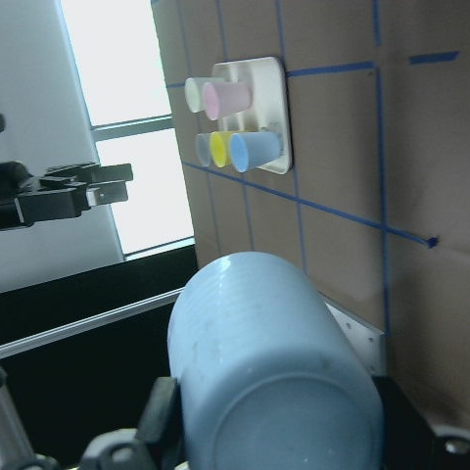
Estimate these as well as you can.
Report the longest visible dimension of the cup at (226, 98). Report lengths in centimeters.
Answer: 10.1 centimeters
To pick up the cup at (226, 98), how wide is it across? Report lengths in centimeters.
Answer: 6.5 centimeters
